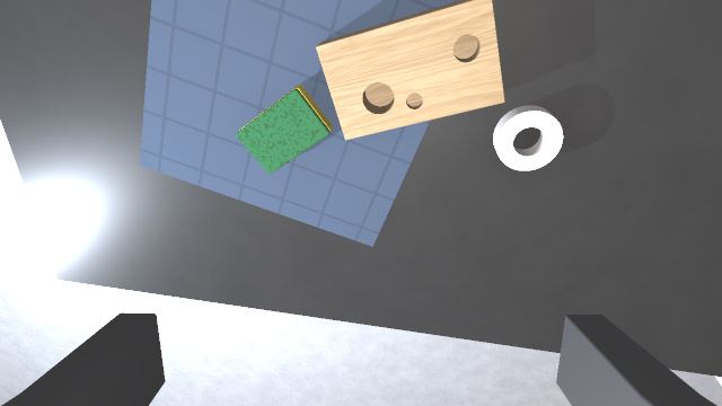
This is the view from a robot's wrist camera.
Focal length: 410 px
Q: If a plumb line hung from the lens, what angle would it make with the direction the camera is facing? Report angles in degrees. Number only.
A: 30
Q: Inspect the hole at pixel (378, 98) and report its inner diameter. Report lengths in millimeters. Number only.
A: 32
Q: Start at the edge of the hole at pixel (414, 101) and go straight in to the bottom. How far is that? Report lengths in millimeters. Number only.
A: 9
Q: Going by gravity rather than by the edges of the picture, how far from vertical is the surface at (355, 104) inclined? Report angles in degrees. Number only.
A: 89
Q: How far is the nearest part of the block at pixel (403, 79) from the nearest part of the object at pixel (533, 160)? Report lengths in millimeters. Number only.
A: 23
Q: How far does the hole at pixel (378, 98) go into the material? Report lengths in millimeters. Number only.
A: 28
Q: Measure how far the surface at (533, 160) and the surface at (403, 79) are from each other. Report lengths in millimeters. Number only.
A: 167
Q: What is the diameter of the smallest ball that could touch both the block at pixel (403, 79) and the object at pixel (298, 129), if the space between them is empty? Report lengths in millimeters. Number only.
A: 17
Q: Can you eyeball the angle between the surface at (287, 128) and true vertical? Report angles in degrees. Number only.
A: 90
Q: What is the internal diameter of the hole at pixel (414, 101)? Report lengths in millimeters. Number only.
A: 17
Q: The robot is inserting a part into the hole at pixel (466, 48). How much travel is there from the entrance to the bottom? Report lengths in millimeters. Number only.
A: 18
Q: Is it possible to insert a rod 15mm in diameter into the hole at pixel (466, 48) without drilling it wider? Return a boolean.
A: True
